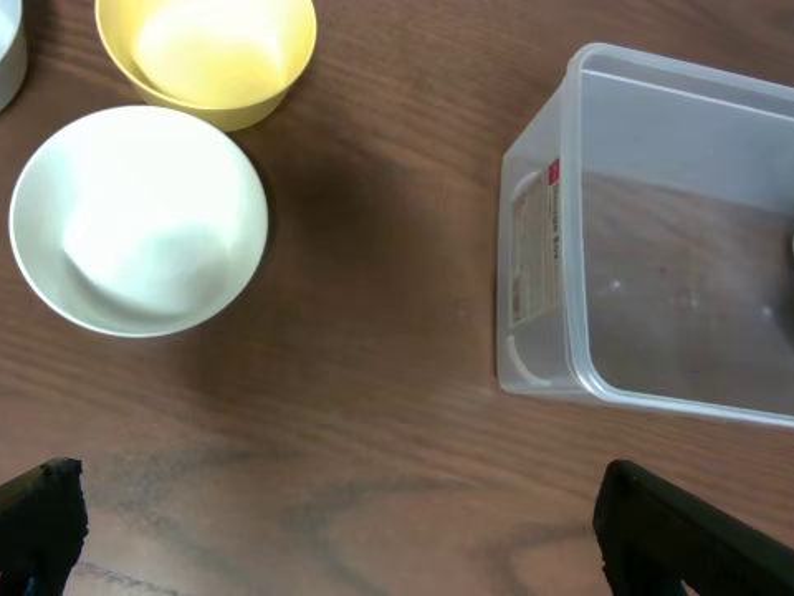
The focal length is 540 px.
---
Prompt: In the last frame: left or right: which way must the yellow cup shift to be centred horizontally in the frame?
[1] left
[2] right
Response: 2

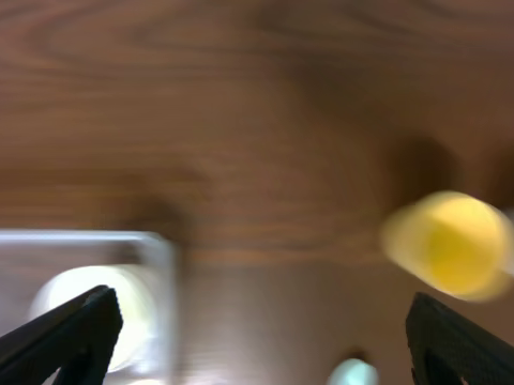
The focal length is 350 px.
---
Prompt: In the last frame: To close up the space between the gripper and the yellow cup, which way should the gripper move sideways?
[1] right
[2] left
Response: 1

